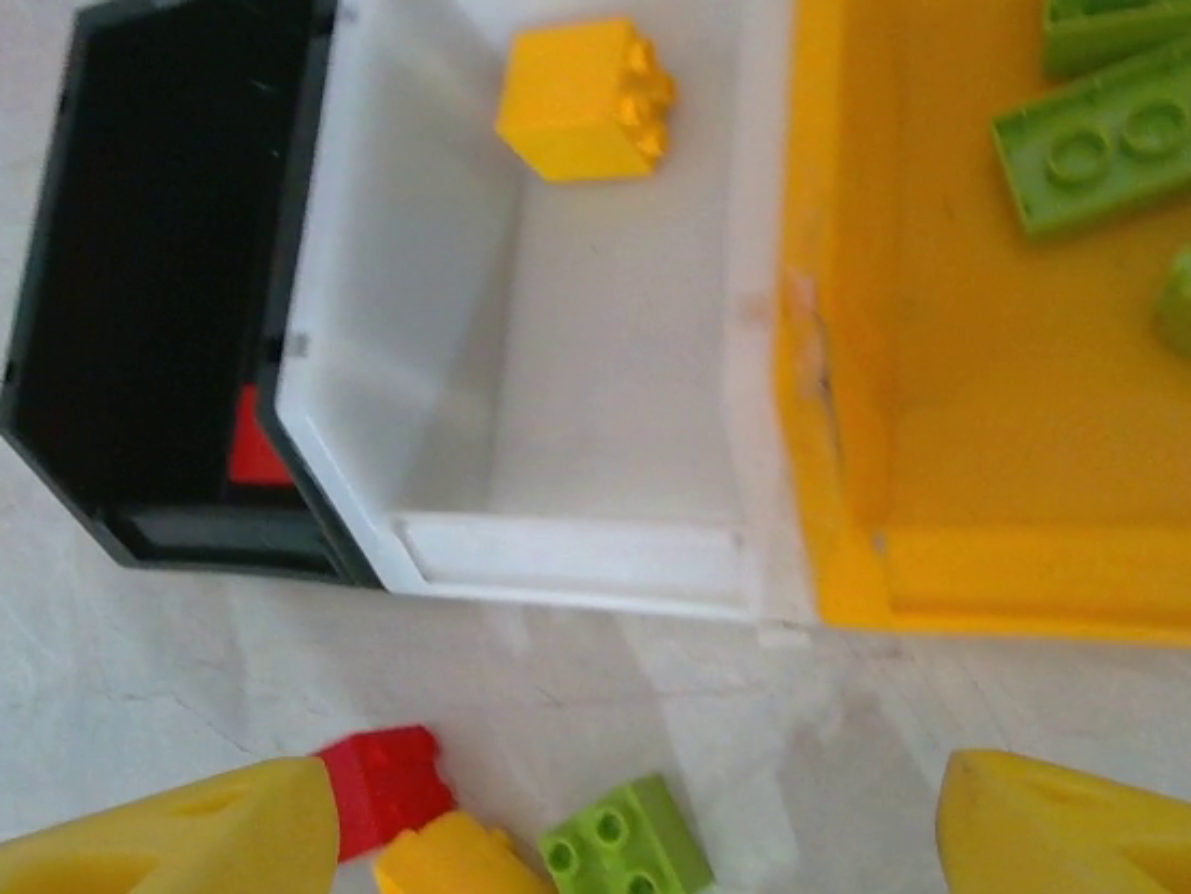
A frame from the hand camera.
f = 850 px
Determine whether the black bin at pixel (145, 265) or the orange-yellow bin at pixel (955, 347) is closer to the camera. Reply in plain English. Of the black bin at pixel (145, 265) and the orange-yellow bin at pixel (955, 347), the camera is closer to the orange-yellow bin.
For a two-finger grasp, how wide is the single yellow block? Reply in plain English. Side to side, the width of the single yellow block is about 5.1 cm.
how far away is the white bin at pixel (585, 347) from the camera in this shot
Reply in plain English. Seen from the camera, the white bin at pixel (585, 347) lies at a depth of 25.8 cm.
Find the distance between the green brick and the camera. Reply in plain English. The distance from the camera to the green brick is 20.7 cm.
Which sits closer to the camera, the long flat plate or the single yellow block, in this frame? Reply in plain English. In the depth comparison of the long flat plate and the single yellow block, the closer one is the long flat plate.
